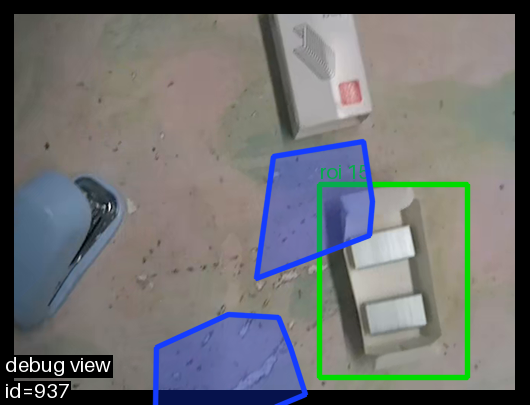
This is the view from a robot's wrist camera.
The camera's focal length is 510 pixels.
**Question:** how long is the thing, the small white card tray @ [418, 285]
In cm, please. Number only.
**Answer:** 6.2

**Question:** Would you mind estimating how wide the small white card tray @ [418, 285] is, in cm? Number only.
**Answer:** 3.4

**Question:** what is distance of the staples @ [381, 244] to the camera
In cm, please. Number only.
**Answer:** 21.1

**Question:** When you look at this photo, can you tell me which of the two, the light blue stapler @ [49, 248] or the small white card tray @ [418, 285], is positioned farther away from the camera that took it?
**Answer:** small white card tray

